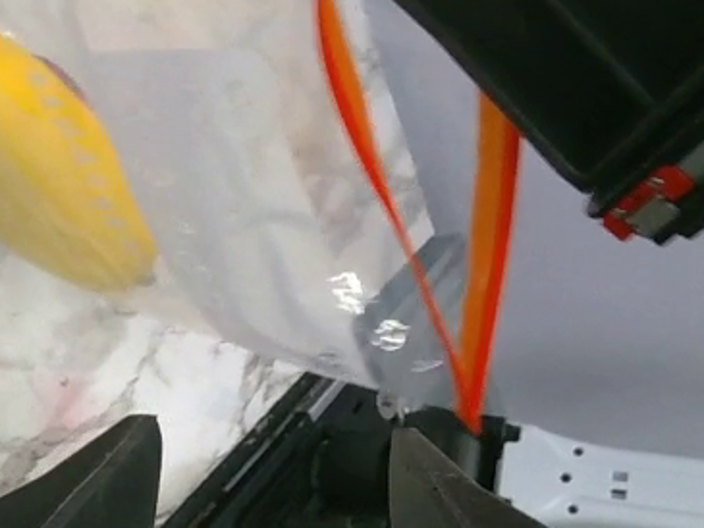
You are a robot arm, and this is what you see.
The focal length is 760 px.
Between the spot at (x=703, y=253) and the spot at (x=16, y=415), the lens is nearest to the spot at (x=16, y=415).
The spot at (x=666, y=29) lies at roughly 17 centimeters from the camera.
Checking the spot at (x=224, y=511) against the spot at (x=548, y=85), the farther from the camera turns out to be the spot at (x=224, y=511).
